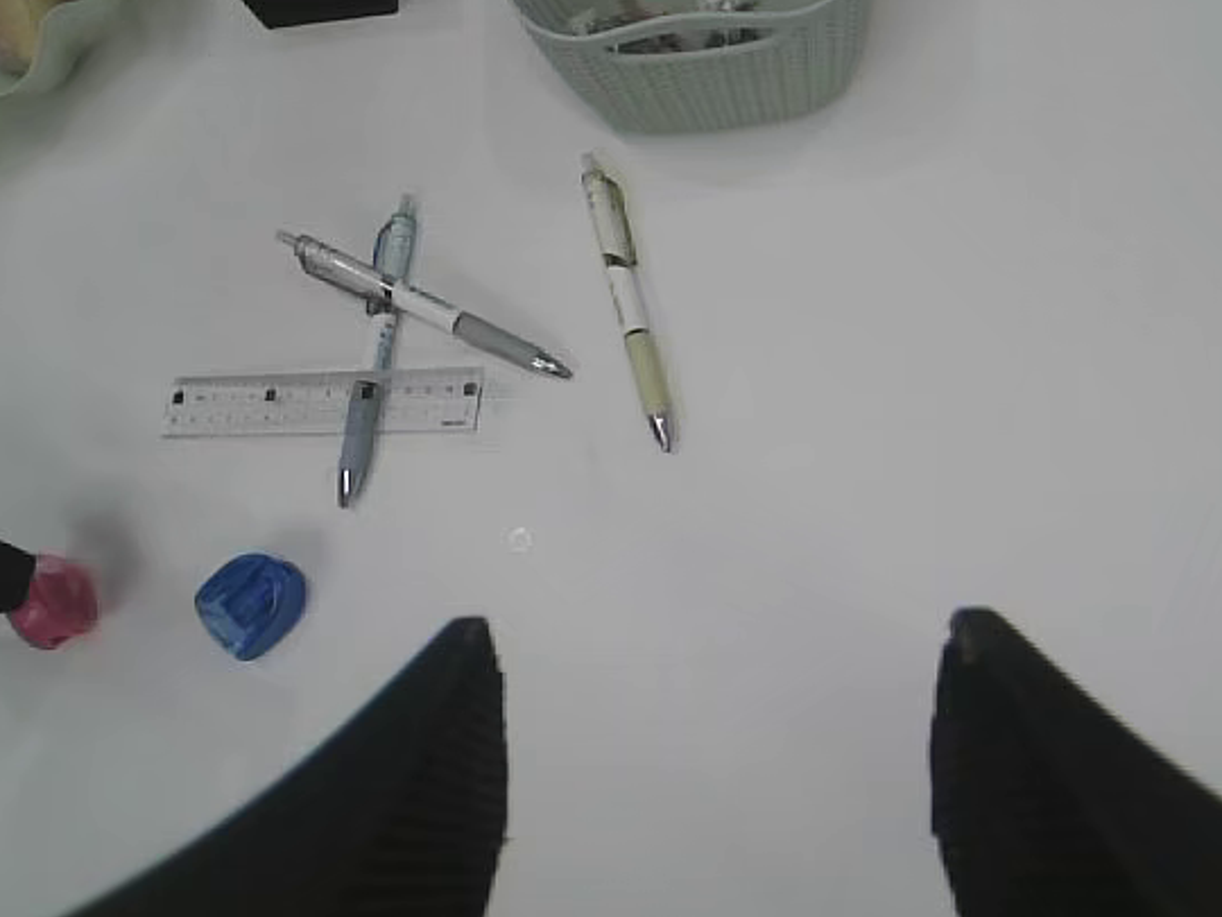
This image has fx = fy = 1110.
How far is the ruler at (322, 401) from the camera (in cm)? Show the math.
True size ≈ 2.8 cm
Endpoints: (322, 375), (324, 434)
Size in the image = √((324 − 322)² + (434 − 375)²) = 59 px
Distance = focal length × true size / size in the image = 1110 × 2.8 / 59 = 52.7 cm
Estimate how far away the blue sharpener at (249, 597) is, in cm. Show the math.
True size ≈ 3.8 cm
Endpoints: (221, 569), (285, 633)
Size in the image = √((285 − 221)² + (633 − 569)²) = 91 px
Distance = focal length × true size / size in the image = 1110 × 3.8 / 91 = 46.4 cm
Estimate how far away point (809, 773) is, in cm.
42.7
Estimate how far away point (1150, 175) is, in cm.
47.4
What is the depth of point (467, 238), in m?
0.521
